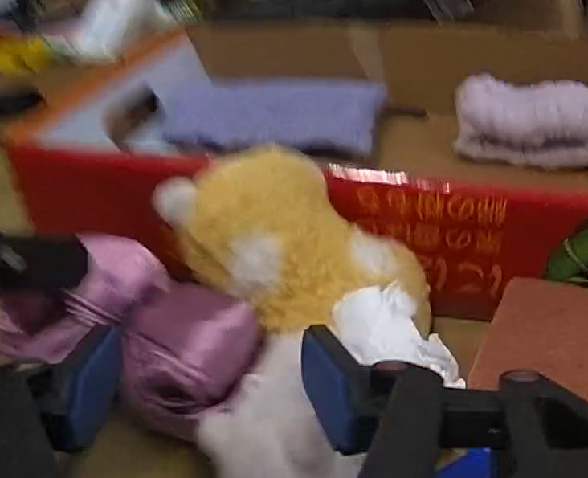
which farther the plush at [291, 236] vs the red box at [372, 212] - the red box
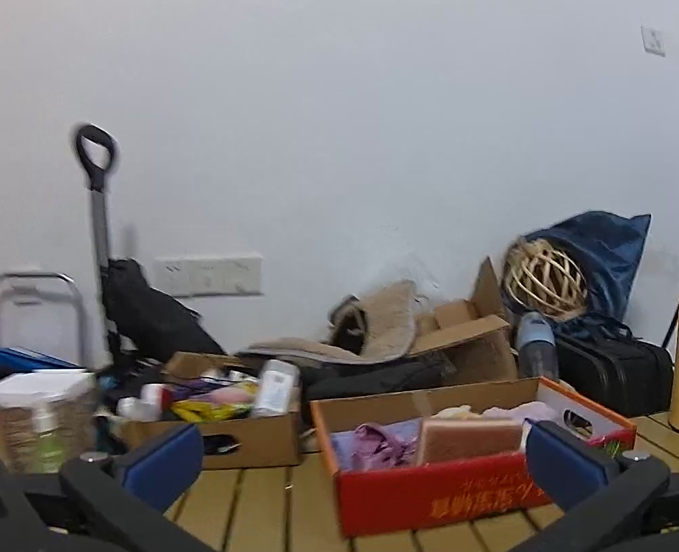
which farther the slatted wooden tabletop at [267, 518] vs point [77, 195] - point [77, 195]
